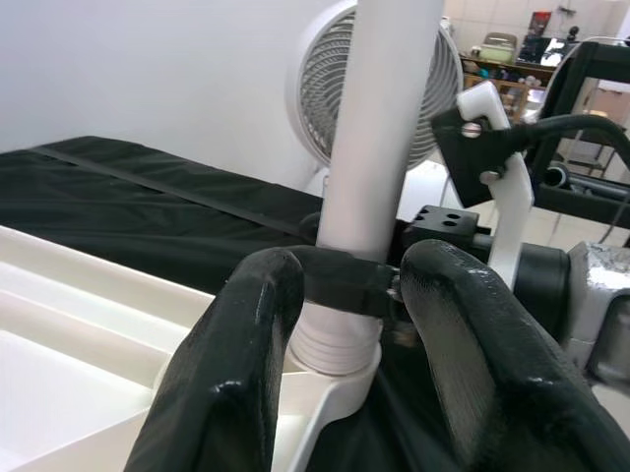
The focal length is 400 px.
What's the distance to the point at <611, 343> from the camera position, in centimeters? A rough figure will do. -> 16 centimetres
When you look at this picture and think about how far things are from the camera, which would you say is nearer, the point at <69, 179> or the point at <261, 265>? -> The point at <261, 265>
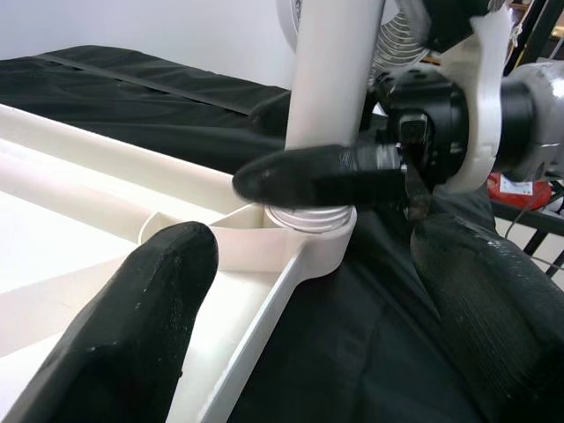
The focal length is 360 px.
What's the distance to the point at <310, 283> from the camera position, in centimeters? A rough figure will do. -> 21 centimetres
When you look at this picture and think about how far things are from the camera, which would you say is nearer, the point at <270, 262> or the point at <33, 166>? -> The point at <270, 262>
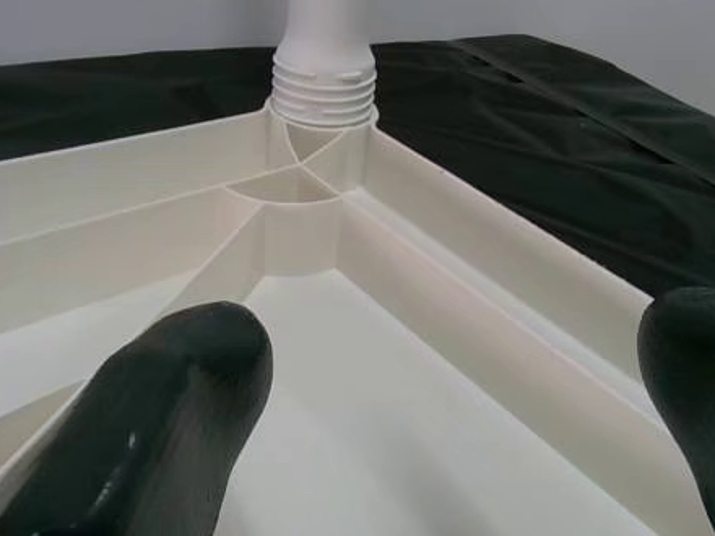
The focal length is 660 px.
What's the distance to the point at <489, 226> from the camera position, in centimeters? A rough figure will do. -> 27 centimetres
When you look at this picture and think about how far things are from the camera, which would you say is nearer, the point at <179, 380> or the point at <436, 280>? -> The point at <179, 380>
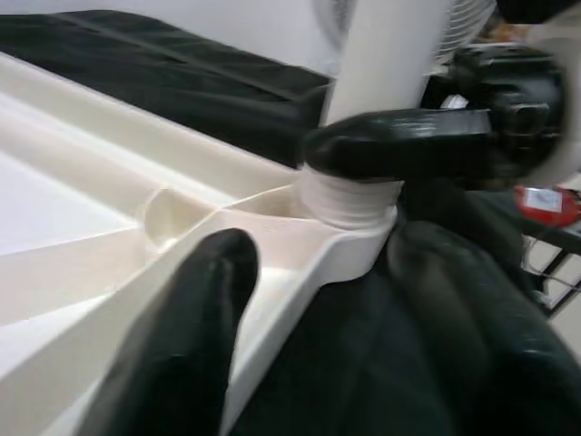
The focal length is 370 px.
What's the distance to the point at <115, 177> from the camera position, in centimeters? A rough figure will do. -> 20 centimetres
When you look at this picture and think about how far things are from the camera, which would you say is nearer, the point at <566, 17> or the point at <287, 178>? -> The point at <566, 17>
